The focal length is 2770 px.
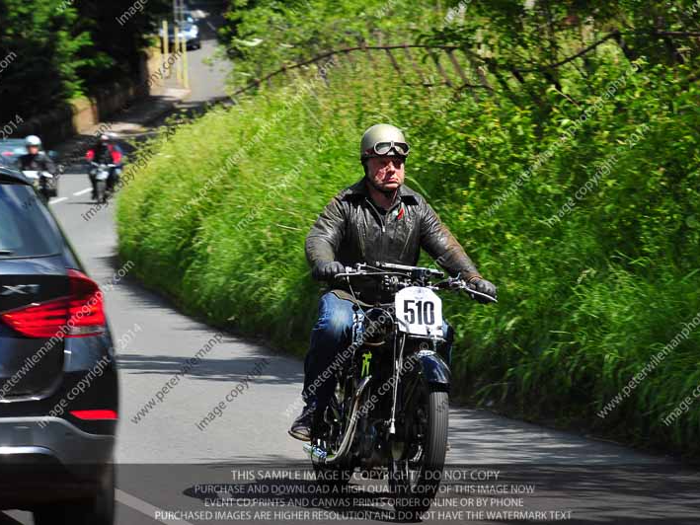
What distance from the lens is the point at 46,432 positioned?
35.8 feet

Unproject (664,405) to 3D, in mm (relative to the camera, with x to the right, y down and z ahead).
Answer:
(1938, 878, 17052)

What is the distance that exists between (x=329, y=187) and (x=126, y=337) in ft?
8.59

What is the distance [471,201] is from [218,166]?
41.0 ft

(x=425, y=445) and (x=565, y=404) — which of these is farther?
(x=565, y=404)

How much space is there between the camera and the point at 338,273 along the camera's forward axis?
45.5 feet

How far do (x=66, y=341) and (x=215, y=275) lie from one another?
19905mm

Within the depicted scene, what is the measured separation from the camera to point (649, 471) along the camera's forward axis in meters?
15.9

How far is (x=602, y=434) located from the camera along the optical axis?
18225 millimetres

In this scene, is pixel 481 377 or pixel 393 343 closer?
pixel 393 343

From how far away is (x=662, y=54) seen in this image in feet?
76.0

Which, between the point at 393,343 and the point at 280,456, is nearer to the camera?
the point at 393,343

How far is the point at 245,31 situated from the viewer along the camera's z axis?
4079cm

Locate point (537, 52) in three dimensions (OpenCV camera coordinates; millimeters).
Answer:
(1717, -1920, 25366)

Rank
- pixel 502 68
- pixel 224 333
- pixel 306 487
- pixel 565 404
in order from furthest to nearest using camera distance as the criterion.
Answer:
pixel 224 333 > pixel 502 68 > pixel 565 404 > pixel 306 487

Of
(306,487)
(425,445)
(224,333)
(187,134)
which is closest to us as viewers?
(425,445)

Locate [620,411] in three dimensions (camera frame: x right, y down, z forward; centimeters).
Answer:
(178, 98, 1824)

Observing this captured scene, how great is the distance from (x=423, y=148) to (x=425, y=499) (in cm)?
1305

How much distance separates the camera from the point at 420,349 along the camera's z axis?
44.9 ft

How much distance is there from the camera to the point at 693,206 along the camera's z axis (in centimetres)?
2044

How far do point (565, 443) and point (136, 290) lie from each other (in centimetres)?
2082

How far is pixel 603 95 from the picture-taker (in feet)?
77.4

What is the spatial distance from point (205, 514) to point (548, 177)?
1035cm
